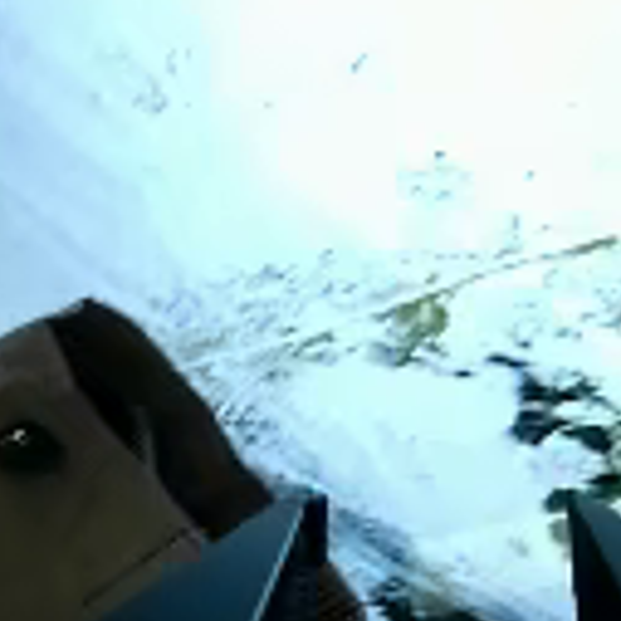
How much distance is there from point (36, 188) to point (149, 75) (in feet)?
0.150

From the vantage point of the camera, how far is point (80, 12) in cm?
30.5

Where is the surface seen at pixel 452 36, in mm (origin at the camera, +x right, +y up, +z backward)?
(36, 69, -286)

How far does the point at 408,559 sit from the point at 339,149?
4.57 inches

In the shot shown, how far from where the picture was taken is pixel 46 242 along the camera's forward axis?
31.9 centimetres

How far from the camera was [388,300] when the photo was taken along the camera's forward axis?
302 mm

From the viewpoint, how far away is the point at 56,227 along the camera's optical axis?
318mm

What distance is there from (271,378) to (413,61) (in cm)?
9.3

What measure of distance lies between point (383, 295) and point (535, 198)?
0.047 meters

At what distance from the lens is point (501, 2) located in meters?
0.282

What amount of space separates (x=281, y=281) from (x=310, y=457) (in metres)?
0.050

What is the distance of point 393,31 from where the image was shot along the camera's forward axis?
28.9 cm

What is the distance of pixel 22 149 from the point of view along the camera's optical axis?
0.315 metres

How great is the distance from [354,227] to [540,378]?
6.4cm

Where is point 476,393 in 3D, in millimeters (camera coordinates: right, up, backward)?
(45, -22, -301)

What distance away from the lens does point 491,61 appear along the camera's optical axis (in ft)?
0.936

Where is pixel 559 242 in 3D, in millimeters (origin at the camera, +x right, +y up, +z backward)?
(64, 18, -290)

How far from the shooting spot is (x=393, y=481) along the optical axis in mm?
311
